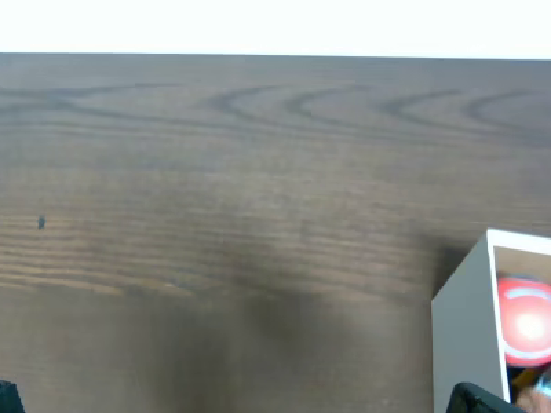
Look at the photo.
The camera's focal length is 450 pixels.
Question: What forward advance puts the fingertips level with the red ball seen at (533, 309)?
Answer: 15.3 cm

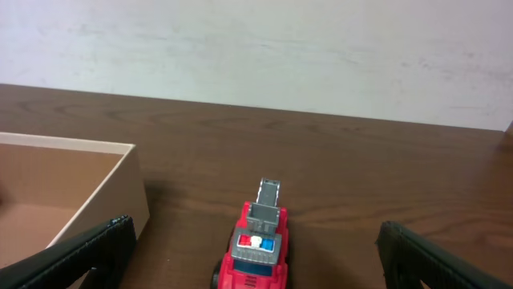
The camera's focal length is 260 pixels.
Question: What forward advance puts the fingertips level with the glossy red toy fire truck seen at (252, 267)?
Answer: 7.8 cm

